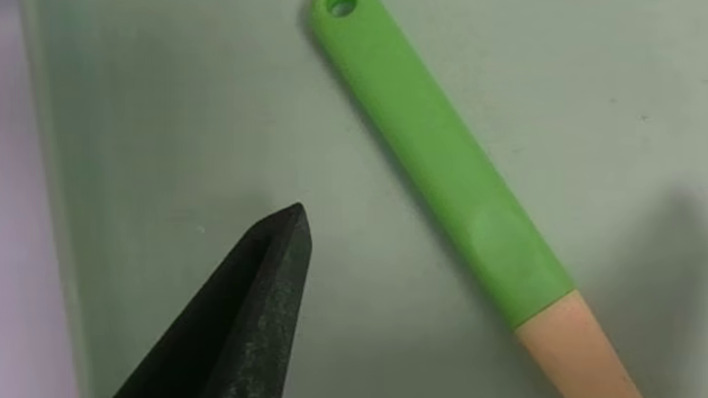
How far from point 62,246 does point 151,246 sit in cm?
2.0

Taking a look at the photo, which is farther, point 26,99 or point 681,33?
point 26,99

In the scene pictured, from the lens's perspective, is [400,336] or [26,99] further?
[26,99]

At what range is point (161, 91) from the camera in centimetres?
16.5

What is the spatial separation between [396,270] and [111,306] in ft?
0.193

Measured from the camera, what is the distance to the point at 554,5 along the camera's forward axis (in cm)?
15.4

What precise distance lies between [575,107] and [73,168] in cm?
10.6

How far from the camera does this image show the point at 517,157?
0.150 metres

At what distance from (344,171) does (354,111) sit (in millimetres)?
13

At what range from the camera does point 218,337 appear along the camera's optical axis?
0.095 metres

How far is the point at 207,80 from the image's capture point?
6.44 inches

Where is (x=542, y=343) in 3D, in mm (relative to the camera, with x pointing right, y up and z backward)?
(37, -28, -138)

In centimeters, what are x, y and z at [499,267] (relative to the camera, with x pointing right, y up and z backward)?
(2.9, -1.3, -14.1)

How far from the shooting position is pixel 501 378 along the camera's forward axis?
0.144 meters

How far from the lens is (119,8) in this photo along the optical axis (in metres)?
0.168

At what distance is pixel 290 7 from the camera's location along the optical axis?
16.3 cm

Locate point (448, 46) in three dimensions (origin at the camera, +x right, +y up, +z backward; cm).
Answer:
(2.1, 3.3, -15.6)

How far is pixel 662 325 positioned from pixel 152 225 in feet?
0.354

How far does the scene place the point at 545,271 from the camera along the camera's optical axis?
139mm

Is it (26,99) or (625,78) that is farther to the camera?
(26,99)
